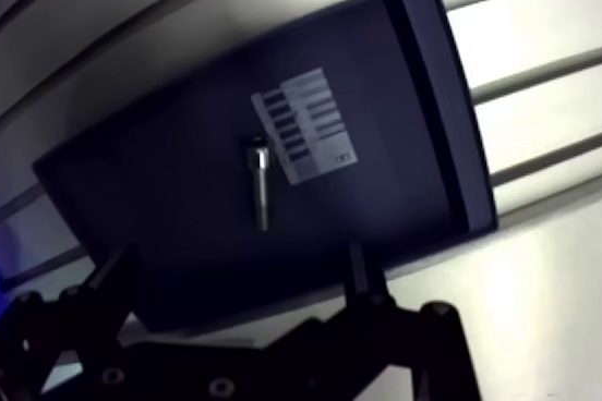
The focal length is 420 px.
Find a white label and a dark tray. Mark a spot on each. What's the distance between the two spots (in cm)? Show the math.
White label: at (296, 108), depth ≈ 19.1 cm
Dark tray: at (146, 179), depth ≈ 21.0 cm
Gap in the image plane ≈ 8.7 cm
Depth gap = 21.0 - 19.1 = 1.9 cm
Distance = √(gap in the image plane² + depth gap²) = √(8.7² + 1.9²) = 8.9 cm
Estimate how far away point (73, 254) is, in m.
0.251
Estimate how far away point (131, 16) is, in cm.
17.5
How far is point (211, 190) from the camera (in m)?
0.213
